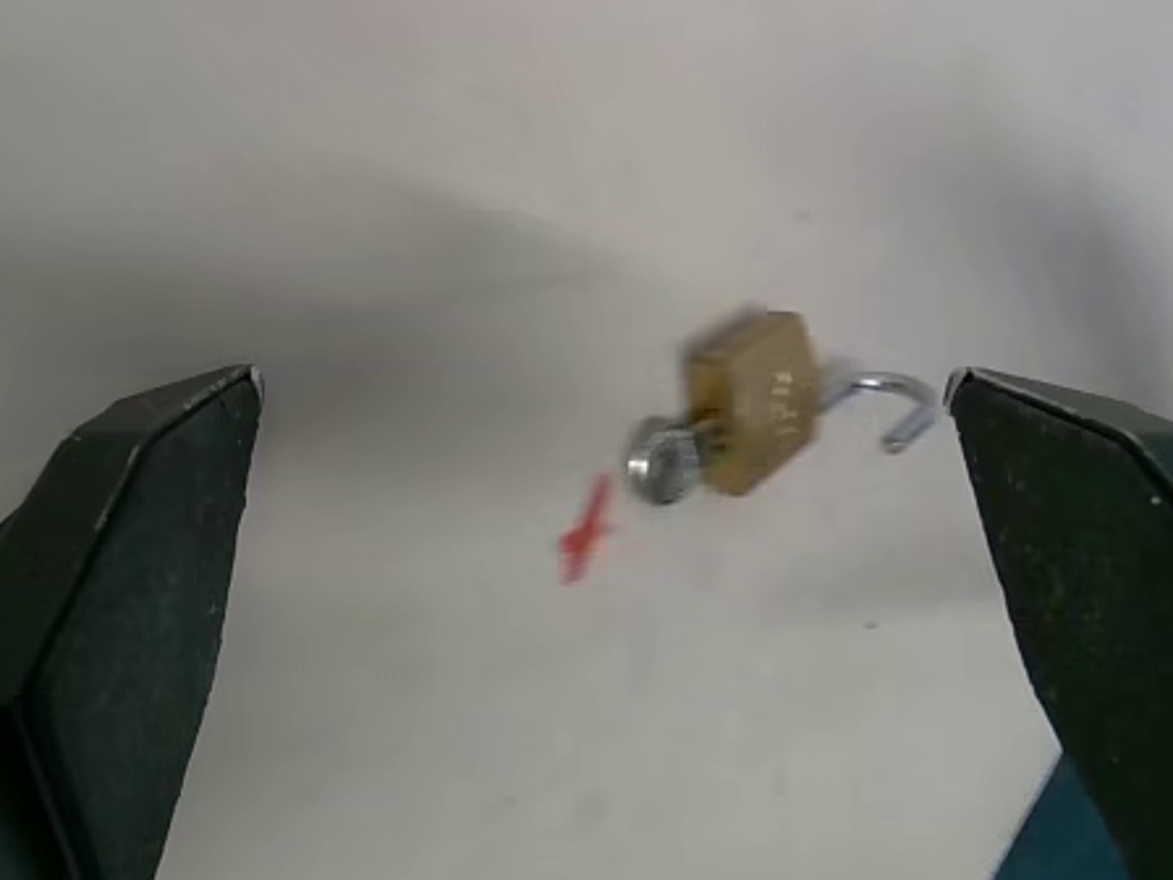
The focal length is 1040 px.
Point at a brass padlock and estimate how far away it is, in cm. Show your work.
Pixel: (757, 386)
Edges: (749, 314), (788, 458)
Span in the image = sqrt((788 - 749)^2 + (458 - 314)^2) = 149 px
Real span ≈ 2.5 cm
Depth = focal length * real span / span in the image = 1040 * 2.5 / 149 = 17.4 cm
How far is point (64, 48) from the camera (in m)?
0.088
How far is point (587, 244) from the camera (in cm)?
13.8
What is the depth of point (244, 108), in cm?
10.1
